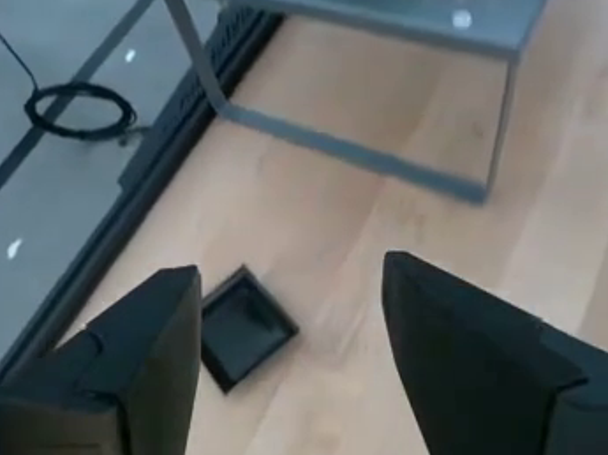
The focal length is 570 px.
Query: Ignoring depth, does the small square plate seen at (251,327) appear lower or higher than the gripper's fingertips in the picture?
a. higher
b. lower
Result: b. lower
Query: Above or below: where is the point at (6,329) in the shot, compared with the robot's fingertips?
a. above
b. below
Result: b. below
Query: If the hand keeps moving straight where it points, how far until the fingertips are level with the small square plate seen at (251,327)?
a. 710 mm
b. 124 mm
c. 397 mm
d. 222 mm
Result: d. 222 mm
